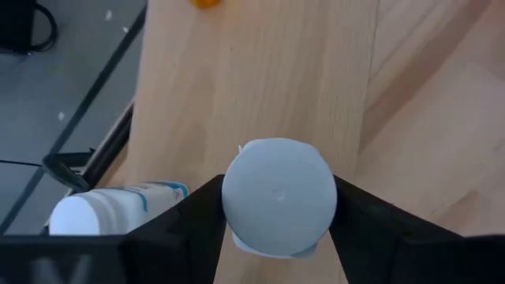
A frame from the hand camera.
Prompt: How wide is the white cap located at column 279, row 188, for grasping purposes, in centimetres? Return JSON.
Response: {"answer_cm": 3.7}

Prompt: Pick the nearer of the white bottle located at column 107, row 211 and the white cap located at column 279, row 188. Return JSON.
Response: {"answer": "white cap"}

